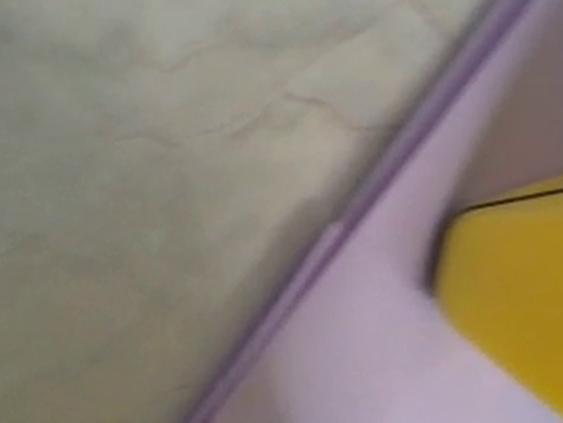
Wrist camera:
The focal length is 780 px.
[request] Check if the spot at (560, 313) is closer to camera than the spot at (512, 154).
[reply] Yep.
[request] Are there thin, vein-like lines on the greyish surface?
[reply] Yes, there are
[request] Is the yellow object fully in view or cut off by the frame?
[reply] Cut off by the frame
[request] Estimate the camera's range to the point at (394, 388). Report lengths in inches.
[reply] 4.3 in.
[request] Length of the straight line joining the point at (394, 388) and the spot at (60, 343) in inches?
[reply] 2.1 in.
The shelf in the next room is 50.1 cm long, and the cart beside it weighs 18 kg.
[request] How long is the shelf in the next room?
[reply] 50.1 cm
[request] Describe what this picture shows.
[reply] A blurry close-up shows a pale lilac object with a darker purple edge running diagonally across a greyish marbled surface, with a yellow shape at the right.
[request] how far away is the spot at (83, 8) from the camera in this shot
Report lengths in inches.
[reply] 2.7 in.
